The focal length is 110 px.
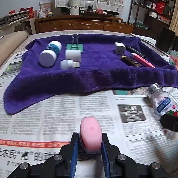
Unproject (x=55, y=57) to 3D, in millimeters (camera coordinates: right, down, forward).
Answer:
(-68, -67, 218)

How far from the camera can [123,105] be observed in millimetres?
164

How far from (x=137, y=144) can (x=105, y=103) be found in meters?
0.076

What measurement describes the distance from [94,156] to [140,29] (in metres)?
2.591

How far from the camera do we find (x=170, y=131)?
0.132 metres

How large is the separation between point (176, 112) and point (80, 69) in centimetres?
15.3

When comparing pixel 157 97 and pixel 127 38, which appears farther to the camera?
pixel 127 38

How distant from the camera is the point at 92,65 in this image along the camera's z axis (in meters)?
0.237

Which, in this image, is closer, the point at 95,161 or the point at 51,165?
the point at 51,165

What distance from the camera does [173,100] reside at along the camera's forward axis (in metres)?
0.134

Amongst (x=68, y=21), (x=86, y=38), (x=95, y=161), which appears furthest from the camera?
(x=68, y=21)

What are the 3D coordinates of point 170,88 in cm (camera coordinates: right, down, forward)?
(19.3, -1.0, 21.5)

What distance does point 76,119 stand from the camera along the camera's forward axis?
141 mm

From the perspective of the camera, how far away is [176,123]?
0.309 feet

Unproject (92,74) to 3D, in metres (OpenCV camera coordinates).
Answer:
(0.006, -0.021, 0.166)

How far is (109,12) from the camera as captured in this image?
180.3 cm

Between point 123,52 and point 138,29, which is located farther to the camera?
point 138,29

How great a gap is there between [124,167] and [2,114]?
181 mm

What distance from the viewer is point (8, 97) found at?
0.143 metres

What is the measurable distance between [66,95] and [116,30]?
7.226ft

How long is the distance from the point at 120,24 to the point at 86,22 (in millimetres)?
629

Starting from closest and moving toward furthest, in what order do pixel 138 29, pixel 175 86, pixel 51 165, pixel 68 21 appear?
pixel 51 165 < pixel 175 86 < pixel 68 21 < pixel 138 29

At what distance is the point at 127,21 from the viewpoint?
2120 mm
